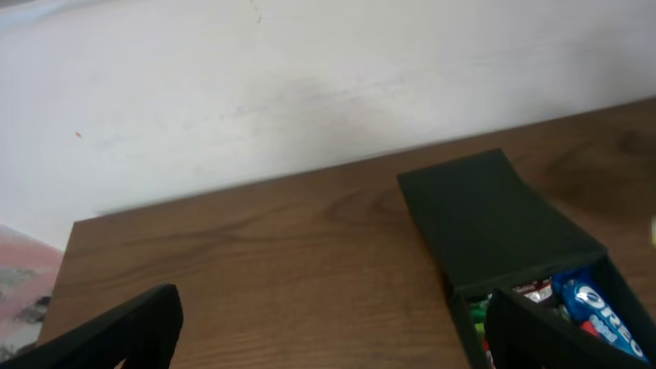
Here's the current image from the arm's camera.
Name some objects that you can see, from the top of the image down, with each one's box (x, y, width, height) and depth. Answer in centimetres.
- black box: [399, 150, 257, 219], 49.9 cm
- blue Oreo snack package: [552, 269, 96, 93], 41.9 cm

